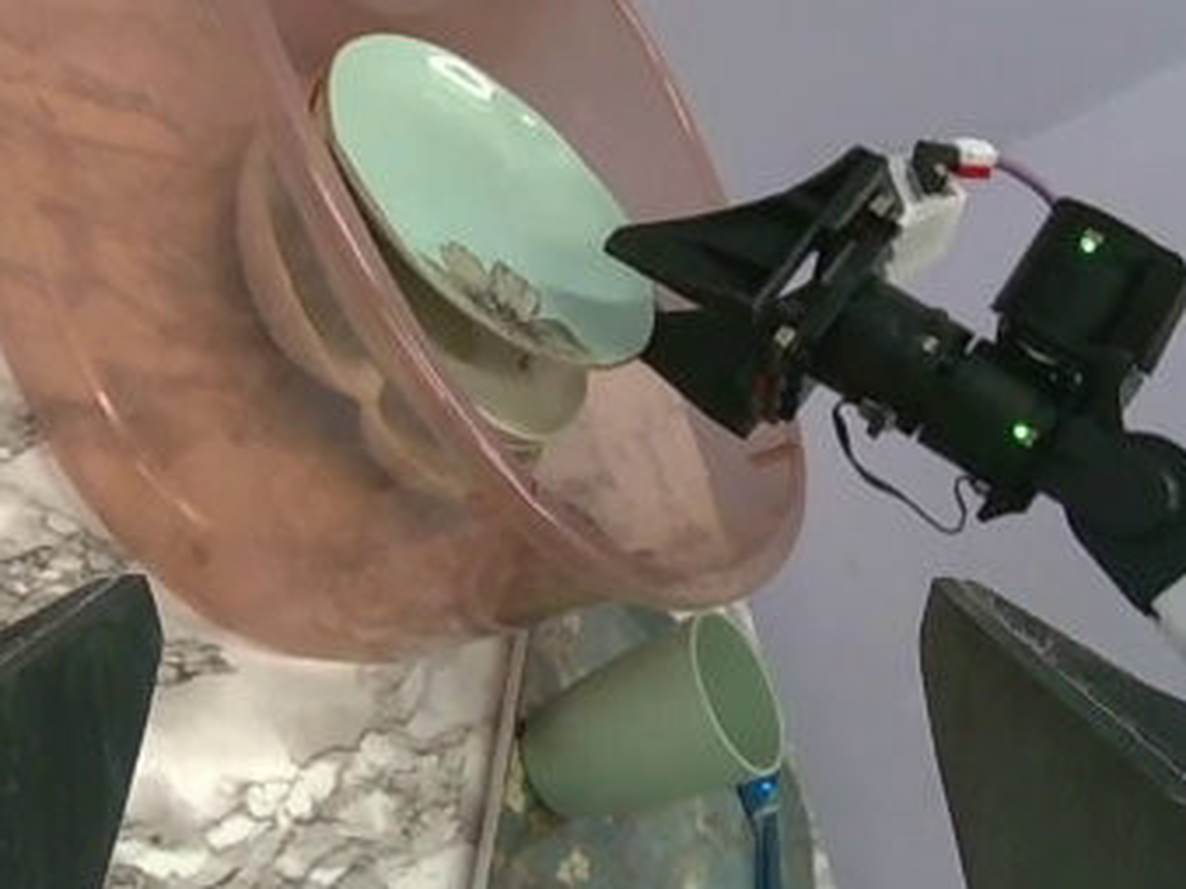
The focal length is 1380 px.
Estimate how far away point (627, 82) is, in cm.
74.4
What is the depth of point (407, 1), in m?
0.662
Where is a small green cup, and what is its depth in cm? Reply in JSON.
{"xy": [673, 719], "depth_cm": 59.2}
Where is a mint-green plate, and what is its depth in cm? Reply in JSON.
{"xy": [470, 183], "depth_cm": 68.0}
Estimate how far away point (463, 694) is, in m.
0.629
